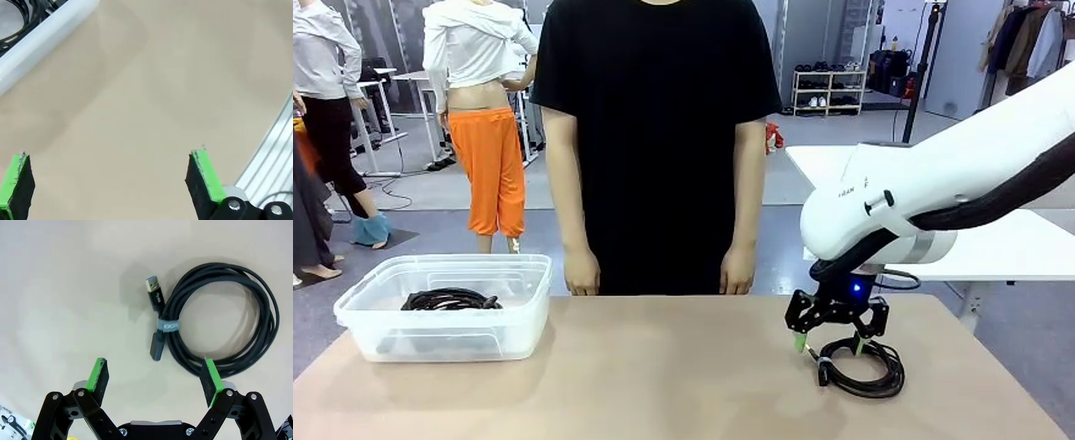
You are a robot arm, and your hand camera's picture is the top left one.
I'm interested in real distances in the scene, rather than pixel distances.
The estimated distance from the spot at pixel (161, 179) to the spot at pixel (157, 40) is 23.6 centimeters.
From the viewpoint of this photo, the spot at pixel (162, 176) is 42.2 centimeters away.
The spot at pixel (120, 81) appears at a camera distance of 44.2 centimeters.
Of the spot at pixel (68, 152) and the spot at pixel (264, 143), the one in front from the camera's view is the spot at pixel (68, 152).
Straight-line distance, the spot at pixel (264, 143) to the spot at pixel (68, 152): 48.1 centimeters.
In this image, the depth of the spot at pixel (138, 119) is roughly 43.4 centimeters.
